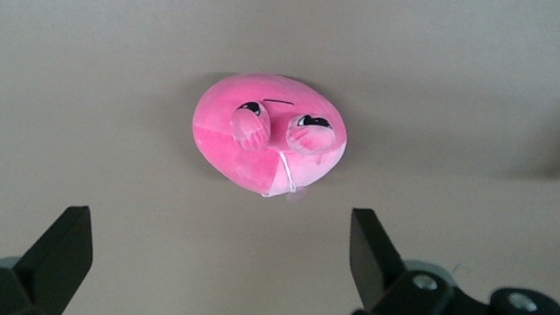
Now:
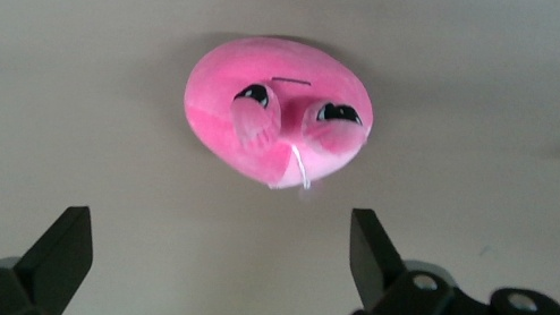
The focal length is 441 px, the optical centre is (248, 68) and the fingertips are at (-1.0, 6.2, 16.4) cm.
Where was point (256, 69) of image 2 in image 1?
[251, 93]
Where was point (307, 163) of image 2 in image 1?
[293, 168]
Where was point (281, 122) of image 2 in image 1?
[270, 131]
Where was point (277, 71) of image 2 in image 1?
[267, 94]
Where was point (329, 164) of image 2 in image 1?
[311, 170]
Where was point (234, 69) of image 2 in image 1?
[233, 94]
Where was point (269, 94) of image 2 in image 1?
[261, 108]
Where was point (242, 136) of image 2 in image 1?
[240, 137]
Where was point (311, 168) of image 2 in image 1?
[296, 172]
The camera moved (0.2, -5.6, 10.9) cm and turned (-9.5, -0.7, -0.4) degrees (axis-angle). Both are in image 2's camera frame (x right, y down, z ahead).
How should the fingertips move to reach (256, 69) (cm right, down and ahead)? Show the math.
Match in image 1: (251, 93)
Lens distortion: small
With the camera's turn undone = (251, 93) rotated by (9.5, 0.7, 0.4) degrees = (257, 20)
Parallax in y = 20 − 69 = -49 px
Pixels from centre = 20 − 68 = -48 px
Depth = (focal length × move down − pixels from centre × move ahead) / parallax = (441 × (-5.6) − (-48) × 10.9) / (-49) = (-2469.6 − (-523.2)) / (-49) = -1946.4 / (-49) = 39.7 cm
Right of the camera = (x − centre x) × depth / focal length = (256 − 248) × 39.7 / 441 = 0.7 cm
Down from the camera = (y − centre y) × depth / focal length = (69 − 68) × 39.7 / 441 = 0.1 cm
From the fingertips = (right, down, depth) − fingertips = (0.7, 0.1, 39.7) − (-1.0, 6.2, 16.4) = (1.7, -6.1, 23.3) cm
If I closed now, would that point be between the fingertips? no
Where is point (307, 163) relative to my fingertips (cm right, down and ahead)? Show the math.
Match in image 1: (293, 168)
Lens distortion: small
With the camera's turn undone = (293, 168) rotated by (9.5, 0.7, 0.4) degrees = (297, 94)
Parallax in y = 94 − 163 = -69 px
Pixels from centre = 94 − 68 = 26 px
Depth = (focal length × move down − pixels from centre × move ahead) / parallax = (441 × (-5.6) − 26 × 10.9) / (-69) = (-2469.6 − 283.4) / (-69) = -2753 / (-69) = 39.9 cm
Right of the camera = (x − centre x) × depth / focal length = (307 − 248) × 39.9 / 441 = 5.3 cm
Down from the camera = (y − centre y) × depth / focal length = (163 − 68) × 39.9 / 441 = 8.6 cm
From the fingertips = (right, down, depth) − fingertips = (5.3, 8.6, 39.9) − (-1.0, 6.2, 16.4) = (6.3, 2.4, 23.5) cm
If I closed now, would that point be between the fingertips? no
